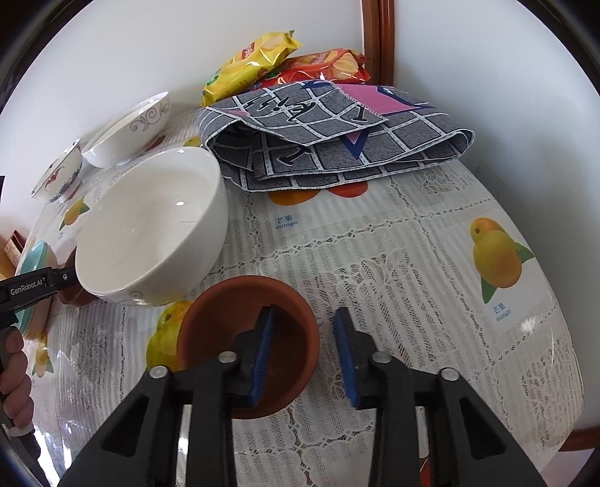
How much extra depth does the folded grey checked cloth located at (337, 135) have over the spot at (226, 392)?
4.5 inches
Distance, the folded grey checked cloth located at (337, 135) to the spot at (374, 243)?
3.9 inches
Along the viewing direction, how far away is the spot at (199, 165)?
5.4 inches
How far apart, point to point, are the spot at (199, 165) and the spot at (226, 392)?
5.4 inches
Give me the direct distance from the spot at (495, 271) to the spot at (261, 301).
6.5 inches
Let me check the distance from the spot at (498, 249) to the spot at (111, 269).
11.6 inches
Camera distance of the spot at (498, 249)?
5.5 inches
